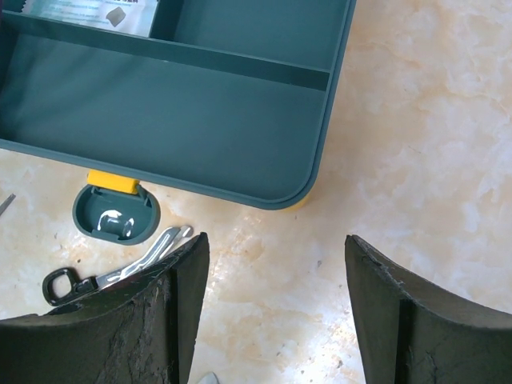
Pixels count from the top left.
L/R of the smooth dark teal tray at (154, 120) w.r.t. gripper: Left
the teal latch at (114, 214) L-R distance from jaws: 94 millimetres to the left
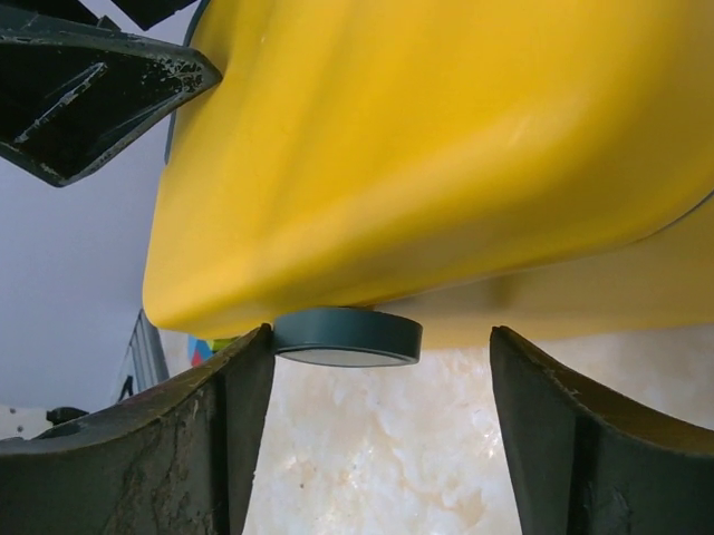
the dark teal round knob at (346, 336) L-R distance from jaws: 8 millimetres to the left
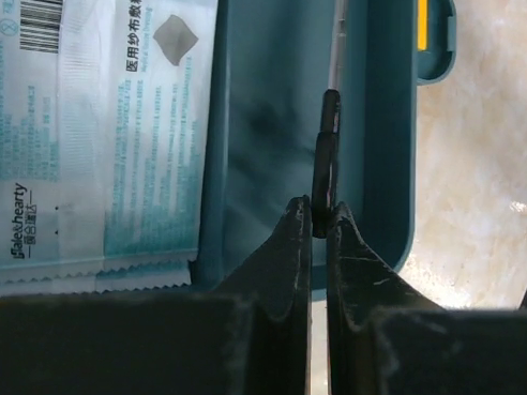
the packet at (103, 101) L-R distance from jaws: 61 millimetres to the left
